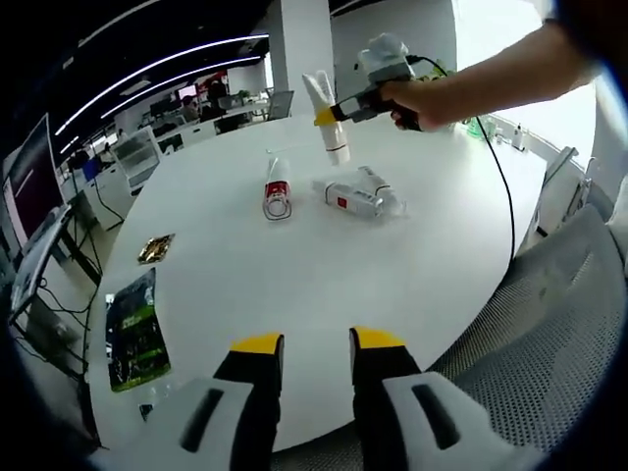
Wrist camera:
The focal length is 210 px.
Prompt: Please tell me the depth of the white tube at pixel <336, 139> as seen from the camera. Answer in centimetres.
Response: approximately 33.7 centimetres

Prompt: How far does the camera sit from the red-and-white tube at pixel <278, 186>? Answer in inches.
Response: approximately 11.8 inches

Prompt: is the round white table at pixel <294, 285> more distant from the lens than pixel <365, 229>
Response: no

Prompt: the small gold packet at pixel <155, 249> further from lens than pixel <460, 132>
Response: no

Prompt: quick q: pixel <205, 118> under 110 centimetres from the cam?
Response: no

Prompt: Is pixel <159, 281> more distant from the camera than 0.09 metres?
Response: yes

